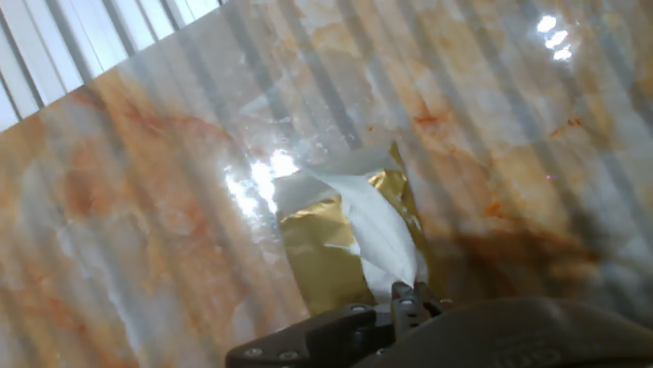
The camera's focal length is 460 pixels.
Tell me how far into the scene point column 347, row 72 sits, measured from the camera. -> 392 millimetres
Tell me the distance from the camera to point column 574, row 177. -> 382 millimetres
What's the distance from my viewpoint to point column 40, row 199? -> 394 millimetres
Say the depth of point column 151, row 337. -> 384 millimetres
Report the depth value at point column 185, row 231. -> 388 millimetres
